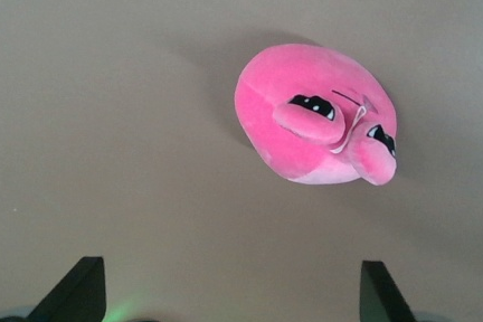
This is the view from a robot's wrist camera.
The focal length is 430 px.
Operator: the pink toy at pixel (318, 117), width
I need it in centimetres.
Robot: 17.3 centimetres
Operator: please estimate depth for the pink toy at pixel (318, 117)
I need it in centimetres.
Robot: 37.2 centimetres
